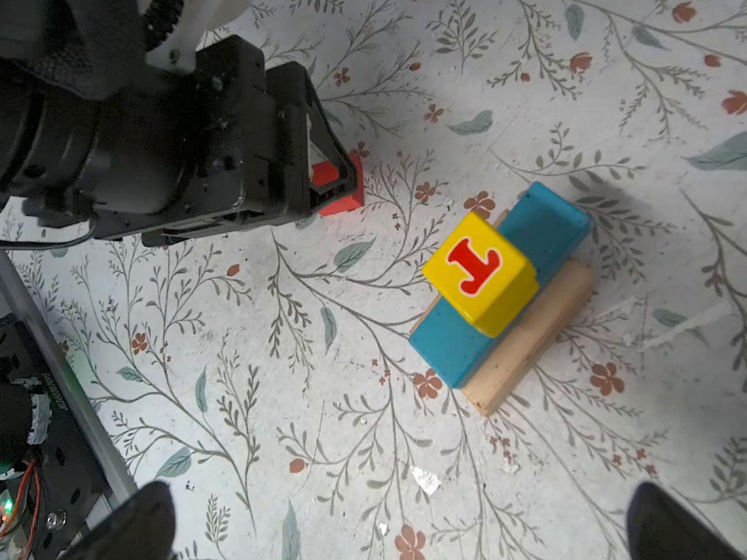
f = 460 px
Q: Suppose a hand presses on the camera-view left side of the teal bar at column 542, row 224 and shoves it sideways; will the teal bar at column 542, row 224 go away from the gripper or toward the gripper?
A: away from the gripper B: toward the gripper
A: A
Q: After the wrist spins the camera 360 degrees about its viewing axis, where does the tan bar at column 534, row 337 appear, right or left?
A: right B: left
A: A
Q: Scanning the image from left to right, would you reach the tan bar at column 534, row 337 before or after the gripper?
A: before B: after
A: B
